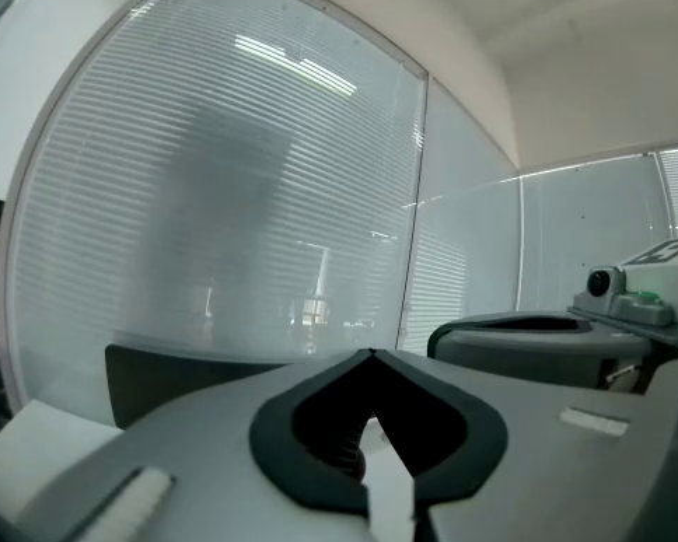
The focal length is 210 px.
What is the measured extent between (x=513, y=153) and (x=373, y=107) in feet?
4.683

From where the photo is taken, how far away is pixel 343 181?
0.596 meters

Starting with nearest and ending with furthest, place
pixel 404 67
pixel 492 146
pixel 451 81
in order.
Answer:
pixel 404 67, pixel 451 81, pixel 492 146

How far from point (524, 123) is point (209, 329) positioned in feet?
8.082

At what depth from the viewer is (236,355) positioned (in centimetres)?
49.8

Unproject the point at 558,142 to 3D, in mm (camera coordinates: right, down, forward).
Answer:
(1665, -977, 922)

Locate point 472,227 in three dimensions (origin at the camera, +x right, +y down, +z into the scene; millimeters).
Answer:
(666, -211, 911)

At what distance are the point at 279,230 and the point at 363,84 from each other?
1.999 feet

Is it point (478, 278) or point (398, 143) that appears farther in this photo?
point (478, 278)

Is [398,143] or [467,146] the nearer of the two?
[398,143]

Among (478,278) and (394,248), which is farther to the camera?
(478,278)

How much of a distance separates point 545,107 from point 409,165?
176.9 centimetres

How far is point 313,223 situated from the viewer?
0.567 meters

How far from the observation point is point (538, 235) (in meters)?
1.127

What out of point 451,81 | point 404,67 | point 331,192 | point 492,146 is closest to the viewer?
point 331,192

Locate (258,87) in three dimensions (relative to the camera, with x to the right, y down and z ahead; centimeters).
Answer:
(-24.1, -49.2, 45.1)

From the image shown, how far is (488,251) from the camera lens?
995 mm

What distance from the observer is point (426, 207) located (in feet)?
2.459

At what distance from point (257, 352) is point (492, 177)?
1.462 meters

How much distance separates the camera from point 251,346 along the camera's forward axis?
0.515 meters

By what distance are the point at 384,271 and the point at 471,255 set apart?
55.5 centimetres

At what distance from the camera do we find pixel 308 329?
0.579 m

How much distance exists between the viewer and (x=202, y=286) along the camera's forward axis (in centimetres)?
46.0
